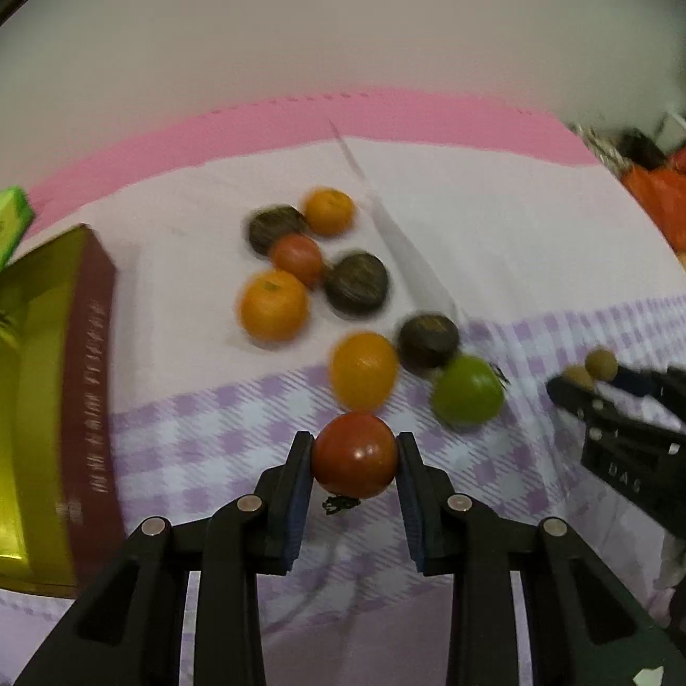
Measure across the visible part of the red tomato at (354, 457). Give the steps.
True span: about 2.9 cm
Edge pixels: (348, 496), (363, 412)
Span in pixels = sqrt((363 - 348)^2 + (496 - 412)^2) = 85 px
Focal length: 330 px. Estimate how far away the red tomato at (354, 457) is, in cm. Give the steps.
Distance = focal length * true span / span in pixels = 330 * 2.9 / 85 = 11.3 cm
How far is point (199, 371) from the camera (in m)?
0.171
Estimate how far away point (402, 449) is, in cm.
10.6
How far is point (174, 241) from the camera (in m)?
0.213
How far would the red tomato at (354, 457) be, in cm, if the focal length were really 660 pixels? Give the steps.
Distance = focal length * true span / span in pixels = 660 * 2.9 / 85 = 22.5 cm
